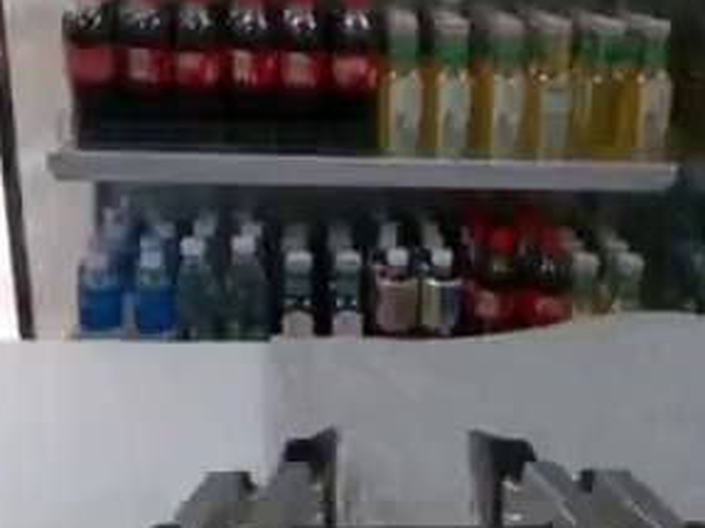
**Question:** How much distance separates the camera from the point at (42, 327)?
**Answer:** 111.3 centimetres

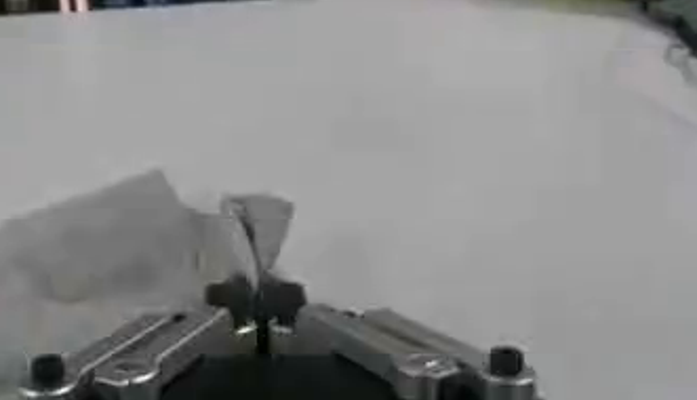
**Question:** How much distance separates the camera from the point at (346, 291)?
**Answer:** 31.3 centimetres

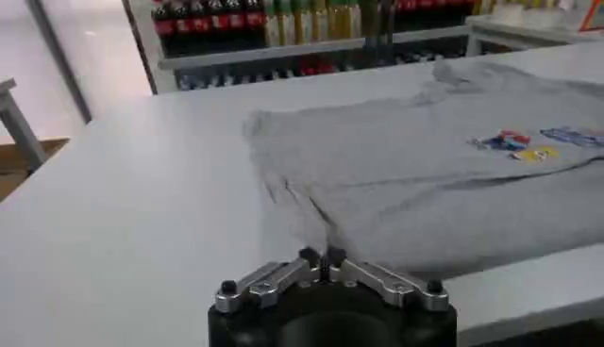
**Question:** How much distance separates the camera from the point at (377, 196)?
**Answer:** 30.2 centimetres

